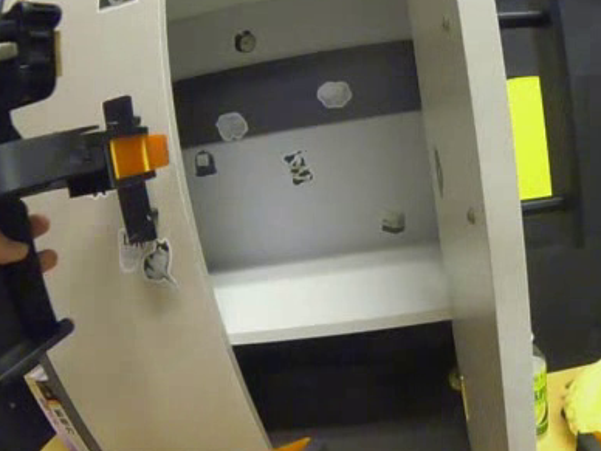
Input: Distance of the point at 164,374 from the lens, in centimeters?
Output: 52.2 centimeters
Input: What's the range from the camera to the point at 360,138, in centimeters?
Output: 69.9 centimeters
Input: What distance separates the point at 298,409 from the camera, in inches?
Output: 25.4 inches
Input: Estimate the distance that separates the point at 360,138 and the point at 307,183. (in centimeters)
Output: 10.7 centimeters
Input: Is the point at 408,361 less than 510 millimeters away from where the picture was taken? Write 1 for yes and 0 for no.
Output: 0
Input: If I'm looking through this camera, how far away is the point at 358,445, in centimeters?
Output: 54.0 centimeters
